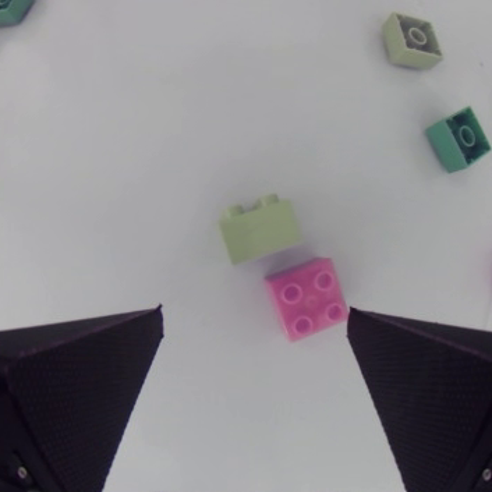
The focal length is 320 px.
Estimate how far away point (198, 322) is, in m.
0.155
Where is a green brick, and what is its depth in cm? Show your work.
Pixel: (261, 229)
Opposite edges: (223, 239), (295, 216)
Apparent size = √((295 − 223)² + (239 − 216)²) = 76 px
True size ≈ 3.1 cm
Distance from the camera = focal length × true size ÷ apparent size = 320 × 3.1 ÷ 76 = 13.1 cm
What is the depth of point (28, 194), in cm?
14.5
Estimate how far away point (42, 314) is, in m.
0.144
